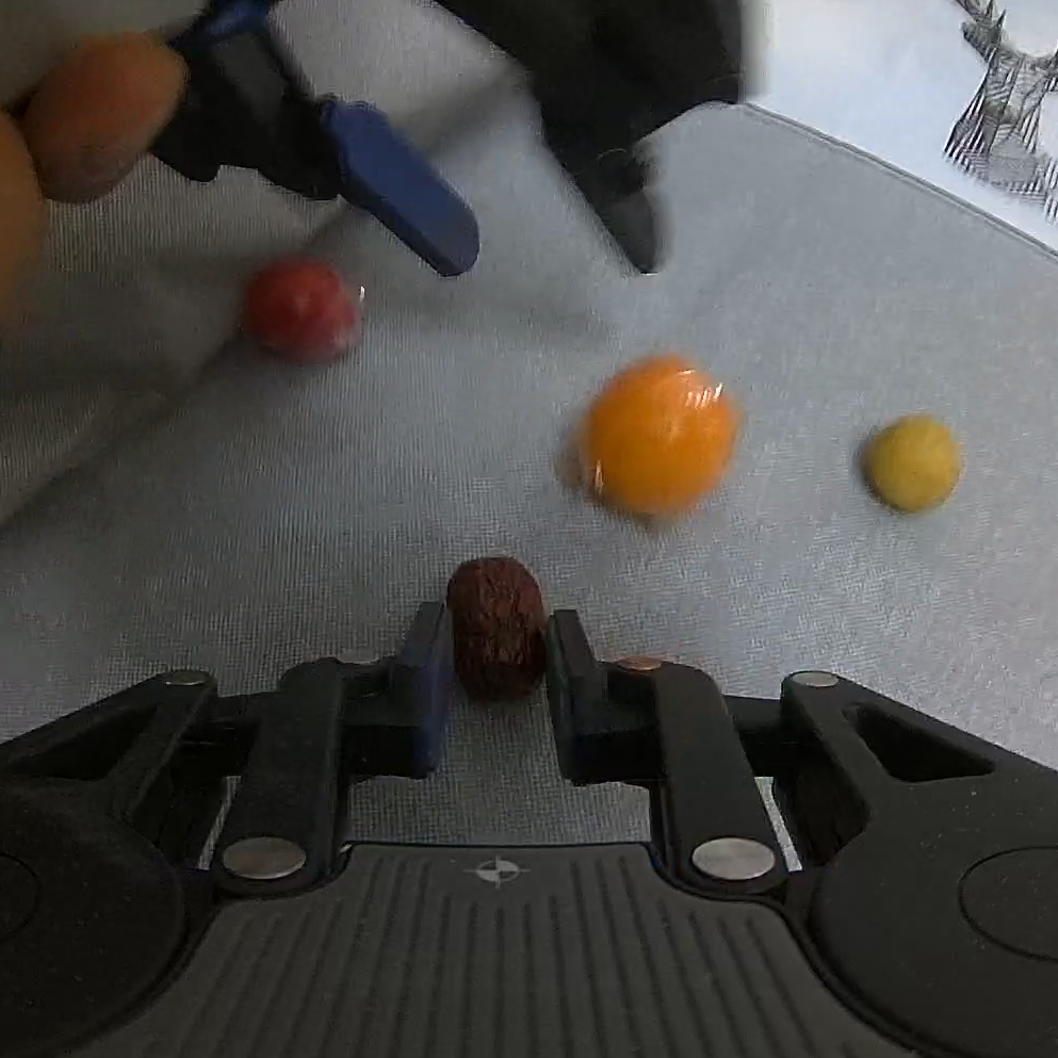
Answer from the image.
**Tap the wrinkled red date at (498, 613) on its side farthest from the small red fruit at (303, 310). Does it scoot left or right as the camera sees it?**
left

**Scanning this photo from top to bottom, which of the orange fruit at (657, 440) or the wrinkled red date do you reach last?**
the wrinkled red date

**Dragging a cursor across the photo from the right edge to the left edge, which would it pass first, the orange fruit at (657, 440) or the wrinkled red date?**
the orange fruit

**A point further along the ray from the orange fruit at (657, 440) past the small red fruit at (303, 310) lies on which side of the small red fruit at (303, 310), right or left?**
left

**Using screen coordinates where y increases downward, is the dy needed to move a cursor from the orange fruit at (657, 440) to the wrinkled red date negative or positive?**
positive

